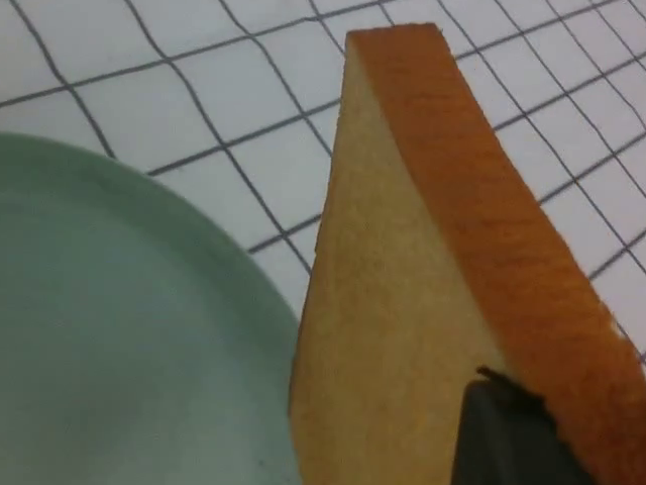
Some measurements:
1. Estimate the true distance between point (137, 130) and point (321, 119). (Unit: millimeters) Leave out the unit.
101
2. Compute the depth of point (509, 78) in camera coordinates. (Unit: millimeters) Leave out the unit.
530
3. I want the one farther from the camera, point (321, 119) or point (421, 404).
point (321, 119)
4. What's the distance from my viewpoint to point (137, 130)? (Unit: millimeters) Leave out the unit.
337
5. how far is it point (366, 131) to point (461, 265)
(Unit: millimeters) Leave out the unit.
45
6. Figure out the depth difference between point (65, 385) and the closer point (366, 131)
(Unit: millimeters) Leave out the unit.
101
